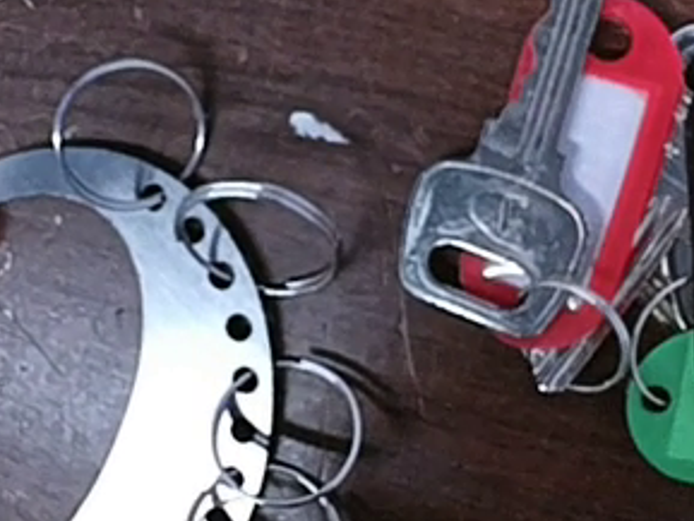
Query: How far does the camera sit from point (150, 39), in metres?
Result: I'd say 0.120 m.
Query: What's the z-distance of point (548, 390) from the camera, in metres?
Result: Estimated at 0.110 m.
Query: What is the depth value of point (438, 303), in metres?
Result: Depth: 0.110 m.
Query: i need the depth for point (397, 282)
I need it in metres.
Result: That's 0.116 m.
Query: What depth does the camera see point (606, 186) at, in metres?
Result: Somewhere near 0.103 m.
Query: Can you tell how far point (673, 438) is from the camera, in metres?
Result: I'd estimate 0.103 m.
